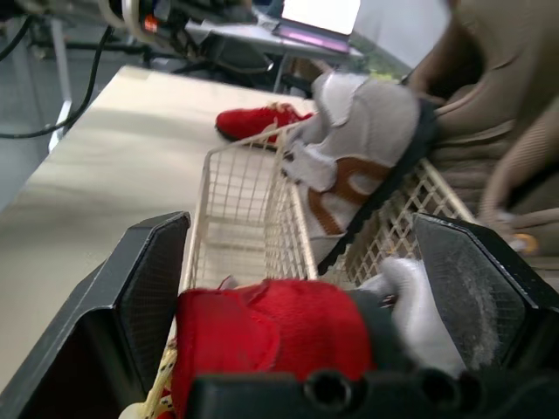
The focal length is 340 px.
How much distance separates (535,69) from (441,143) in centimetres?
6.1

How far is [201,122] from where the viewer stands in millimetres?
562

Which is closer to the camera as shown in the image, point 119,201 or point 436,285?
point 436,285

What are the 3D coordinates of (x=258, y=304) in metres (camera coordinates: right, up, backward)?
(-0.006, -0.028, -0.102)

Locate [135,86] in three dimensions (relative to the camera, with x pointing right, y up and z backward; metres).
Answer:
(-0.267, 0.228, -0.625)

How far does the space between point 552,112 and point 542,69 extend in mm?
30

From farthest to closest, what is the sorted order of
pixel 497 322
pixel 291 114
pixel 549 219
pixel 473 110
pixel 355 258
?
1. pixel 291 114
2. pixel 355 258
3. pixel 473 110
4. pixel 549 219
5. pixel 497 322

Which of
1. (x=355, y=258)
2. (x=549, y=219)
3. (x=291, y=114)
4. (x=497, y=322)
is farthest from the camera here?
(x=291, y=114)

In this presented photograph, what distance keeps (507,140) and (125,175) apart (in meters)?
0.39

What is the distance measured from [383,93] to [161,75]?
62.0cm

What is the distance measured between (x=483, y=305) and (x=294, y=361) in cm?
4.7

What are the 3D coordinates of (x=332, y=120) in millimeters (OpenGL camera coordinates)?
(29, 49, -188)

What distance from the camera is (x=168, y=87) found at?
2.125 feet

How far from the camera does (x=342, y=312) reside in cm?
10.0

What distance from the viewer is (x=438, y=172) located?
0.725 feet

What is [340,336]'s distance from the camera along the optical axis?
9.4 centimetres

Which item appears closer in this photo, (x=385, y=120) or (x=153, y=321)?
(x=153, y=321)

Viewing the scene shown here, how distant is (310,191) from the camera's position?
222 mm

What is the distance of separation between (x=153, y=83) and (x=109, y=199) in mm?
367

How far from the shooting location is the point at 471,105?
179mm

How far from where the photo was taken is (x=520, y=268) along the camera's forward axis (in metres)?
0.07

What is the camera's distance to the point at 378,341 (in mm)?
97

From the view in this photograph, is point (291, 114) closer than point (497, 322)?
No
